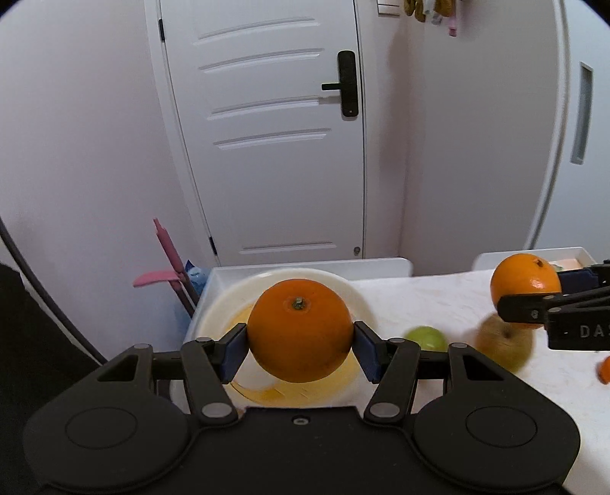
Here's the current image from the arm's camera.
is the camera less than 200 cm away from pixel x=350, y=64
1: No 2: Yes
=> 2
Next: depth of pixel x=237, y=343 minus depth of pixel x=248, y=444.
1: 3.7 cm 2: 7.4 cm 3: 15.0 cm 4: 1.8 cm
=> 2
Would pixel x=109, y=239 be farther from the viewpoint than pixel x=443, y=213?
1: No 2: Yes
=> 1
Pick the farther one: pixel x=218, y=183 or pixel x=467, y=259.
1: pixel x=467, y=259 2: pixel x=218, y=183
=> 2
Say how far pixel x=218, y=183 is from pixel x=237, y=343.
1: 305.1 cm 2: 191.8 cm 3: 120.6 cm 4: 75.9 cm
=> 3
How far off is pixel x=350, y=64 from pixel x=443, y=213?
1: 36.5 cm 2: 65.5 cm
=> 2
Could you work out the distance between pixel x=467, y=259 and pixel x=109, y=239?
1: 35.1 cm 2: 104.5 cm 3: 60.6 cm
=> 2
